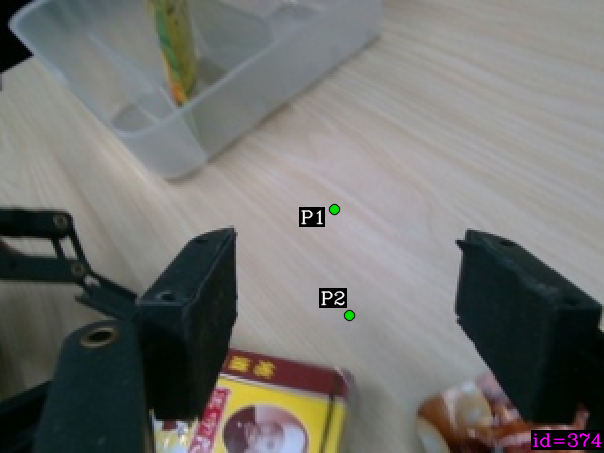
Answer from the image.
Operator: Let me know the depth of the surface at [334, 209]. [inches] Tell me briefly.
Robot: Looks like 9.3 inches.
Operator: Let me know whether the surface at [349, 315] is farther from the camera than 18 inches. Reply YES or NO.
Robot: NO
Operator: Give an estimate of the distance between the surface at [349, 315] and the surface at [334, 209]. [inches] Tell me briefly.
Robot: Best guess: 2.6 inches.
